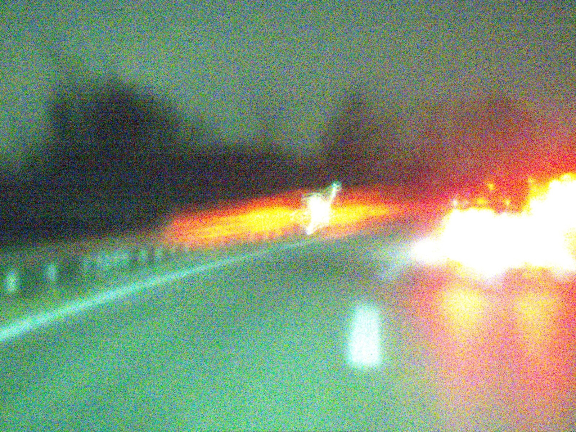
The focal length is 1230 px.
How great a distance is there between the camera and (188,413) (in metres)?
8.96

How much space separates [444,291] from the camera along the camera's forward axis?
2035cm

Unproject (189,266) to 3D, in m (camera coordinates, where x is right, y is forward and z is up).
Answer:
(-2.00, 25.05, -1.02)

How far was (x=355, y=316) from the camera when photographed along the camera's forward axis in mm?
16050

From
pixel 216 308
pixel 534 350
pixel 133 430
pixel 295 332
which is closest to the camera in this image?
pixel 133 430

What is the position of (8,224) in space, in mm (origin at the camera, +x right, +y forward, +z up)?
(-10237, 45229, -298)

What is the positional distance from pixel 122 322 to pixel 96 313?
154cm

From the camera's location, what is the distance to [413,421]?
8.86m

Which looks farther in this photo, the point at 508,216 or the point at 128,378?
the point at 508,216

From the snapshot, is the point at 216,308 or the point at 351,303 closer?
the point at 216,308

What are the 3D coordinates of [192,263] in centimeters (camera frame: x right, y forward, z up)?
(-204, 2633, -101)

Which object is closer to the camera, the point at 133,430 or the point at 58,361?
the point at 133,430

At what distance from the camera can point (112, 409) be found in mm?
9011

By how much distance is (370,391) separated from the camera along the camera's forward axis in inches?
394

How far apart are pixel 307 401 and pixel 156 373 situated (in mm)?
1719

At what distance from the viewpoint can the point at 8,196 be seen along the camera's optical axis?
4550cm

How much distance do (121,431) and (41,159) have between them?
38551 millimetres

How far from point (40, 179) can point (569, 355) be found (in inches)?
1369

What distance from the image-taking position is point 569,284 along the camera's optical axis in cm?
2007

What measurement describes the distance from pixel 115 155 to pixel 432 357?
27185mm

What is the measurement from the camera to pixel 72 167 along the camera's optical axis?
3783 cm

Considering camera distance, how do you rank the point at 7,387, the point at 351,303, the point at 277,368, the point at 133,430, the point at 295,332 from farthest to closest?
the point at 351,303, the point at 295,332, the point at 277,368, the point at 7,387, the point at 133,430

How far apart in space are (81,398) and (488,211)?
1223cm
